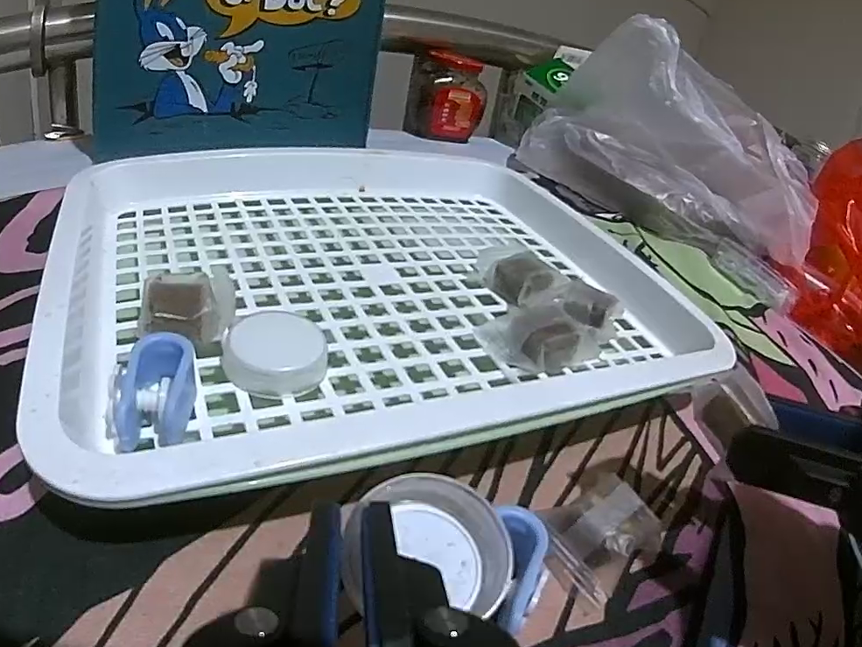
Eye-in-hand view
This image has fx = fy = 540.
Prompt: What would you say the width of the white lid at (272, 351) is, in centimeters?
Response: 3.8 cm

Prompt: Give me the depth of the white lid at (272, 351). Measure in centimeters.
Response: 19.4 cm

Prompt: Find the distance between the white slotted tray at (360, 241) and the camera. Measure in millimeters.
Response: 300 mm

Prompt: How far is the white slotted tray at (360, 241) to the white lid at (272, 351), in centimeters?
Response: 13.1 cm

